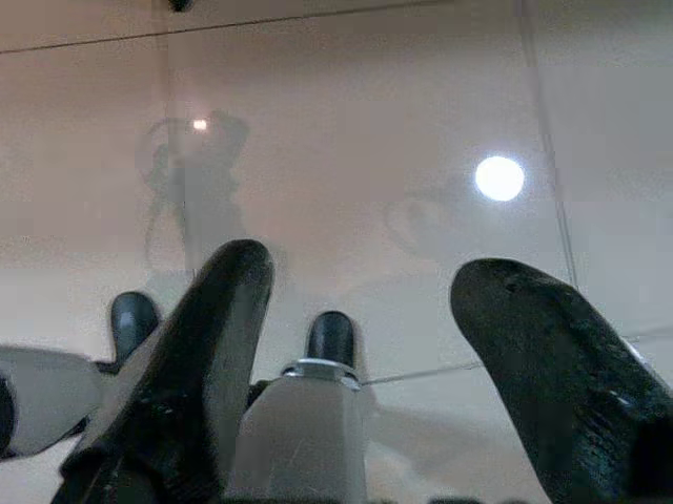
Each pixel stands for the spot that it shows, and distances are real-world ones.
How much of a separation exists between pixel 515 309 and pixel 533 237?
0.615 metres

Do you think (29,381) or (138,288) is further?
(138,288)

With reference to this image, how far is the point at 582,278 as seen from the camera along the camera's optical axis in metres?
0.640

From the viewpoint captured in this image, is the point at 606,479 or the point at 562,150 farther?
the point at 562,150

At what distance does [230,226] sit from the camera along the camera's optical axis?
642mm

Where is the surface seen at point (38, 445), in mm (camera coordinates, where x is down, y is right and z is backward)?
(157, -238, -340)

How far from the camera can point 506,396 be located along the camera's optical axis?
0.277 ft

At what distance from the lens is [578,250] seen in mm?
637

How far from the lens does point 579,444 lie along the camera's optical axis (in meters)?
0.064

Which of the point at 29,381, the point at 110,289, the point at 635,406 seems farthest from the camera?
the point at 110,289

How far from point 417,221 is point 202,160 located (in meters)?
0.337

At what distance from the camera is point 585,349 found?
63mm

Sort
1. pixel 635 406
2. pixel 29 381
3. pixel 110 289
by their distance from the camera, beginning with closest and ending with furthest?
pixel 635 406
pixel 29 381
pixel 110 289

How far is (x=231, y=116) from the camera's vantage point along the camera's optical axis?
0.644 m

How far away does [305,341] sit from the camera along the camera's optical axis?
24.99 inches

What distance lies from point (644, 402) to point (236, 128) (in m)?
0.651

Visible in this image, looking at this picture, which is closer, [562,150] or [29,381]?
[29,381]

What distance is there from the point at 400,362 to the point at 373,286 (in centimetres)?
11.8

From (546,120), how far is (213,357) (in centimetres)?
70.7

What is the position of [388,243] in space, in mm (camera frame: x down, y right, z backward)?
(-8, 78, -640)

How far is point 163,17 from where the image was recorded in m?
0.650

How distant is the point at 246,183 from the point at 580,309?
606 millimetres

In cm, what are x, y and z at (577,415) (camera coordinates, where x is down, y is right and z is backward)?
(2.5, 3.6, -6.3)
